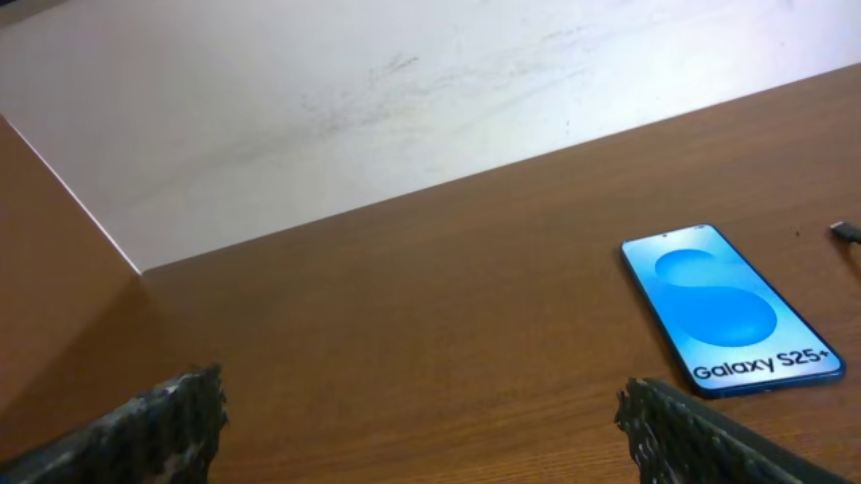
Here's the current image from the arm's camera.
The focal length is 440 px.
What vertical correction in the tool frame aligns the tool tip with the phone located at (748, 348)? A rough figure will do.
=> 10 cm down.
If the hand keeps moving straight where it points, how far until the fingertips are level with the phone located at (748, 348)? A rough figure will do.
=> 13 cm.
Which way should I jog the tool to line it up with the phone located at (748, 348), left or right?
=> Right.
